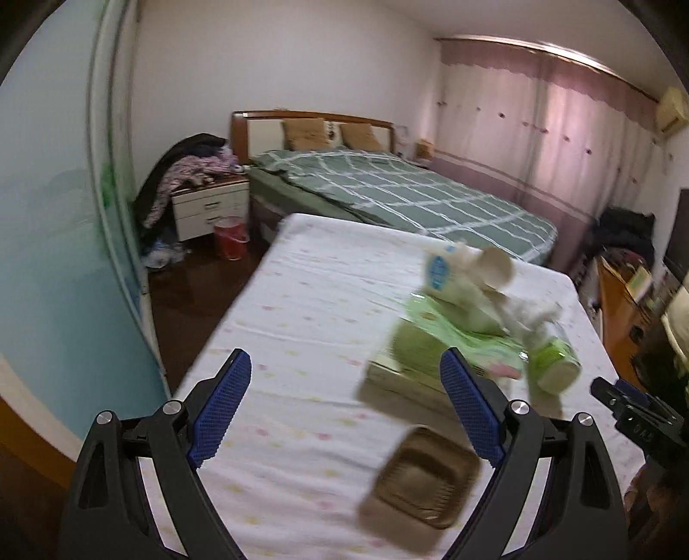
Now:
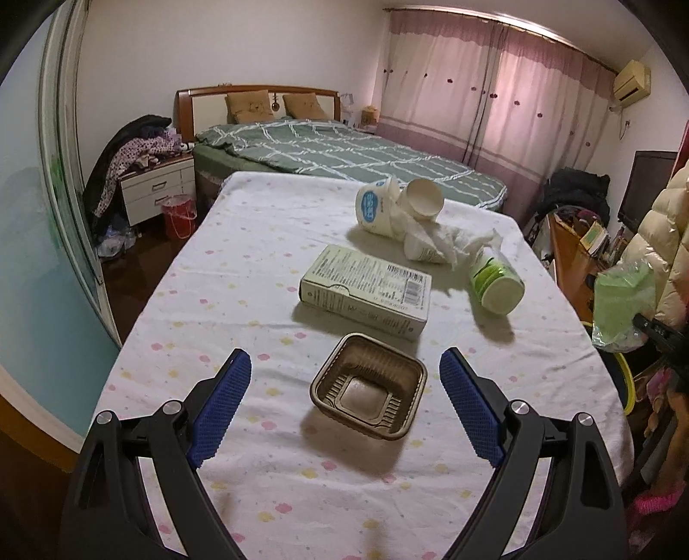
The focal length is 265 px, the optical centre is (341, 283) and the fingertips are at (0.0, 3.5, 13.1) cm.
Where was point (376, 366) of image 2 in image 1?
[434, 453]
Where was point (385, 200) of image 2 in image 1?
[454, 269]
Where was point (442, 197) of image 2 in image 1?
[510, 268]
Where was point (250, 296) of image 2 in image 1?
[311, 366]
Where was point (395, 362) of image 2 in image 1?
[454, 451]
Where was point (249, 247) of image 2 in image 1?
[310, 307]
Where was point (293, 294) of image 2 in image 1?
[356, 368]
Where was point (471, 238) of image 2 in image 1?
[534, 311]
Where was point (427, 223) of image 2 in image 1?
[494, 295]
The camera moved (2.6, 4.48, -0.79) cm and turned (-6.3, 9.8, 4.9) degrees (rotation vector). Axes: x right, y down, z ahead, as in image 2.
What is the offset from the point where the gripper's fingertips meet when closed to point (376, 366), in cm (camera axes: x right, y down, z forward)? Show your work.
In image 1: (434, 453)
Lens distortion: too large to triangulate
Depth ≈ 20.1 cm
Right of the camera ≈ 2.7 cm
Down from the camera ≈ 6.5 cm
Offset = (right, down, depth) − fingertips = (2.7, 6.5, 20.1) − (0.0, 3.5, 13.1) = (2.7, 3.0, 7.0) cm
Between the fingers? no
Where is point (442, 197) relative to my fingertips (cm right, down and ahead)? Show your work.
In image 1: (510, 268)
Lens distortion: too large to triangulate
Depth ≈ 31.1 cm
Right of the camera ≈ 12.9 cm
Down from the camera ≈ -11.0 cm
Offset = (right, down, depth) − fingertips = (12.9, -11.0, 31.1) − (0.0, 3.5, 13.1) = (12.9, -14.5, 18.0) cm
Between the fingers? no
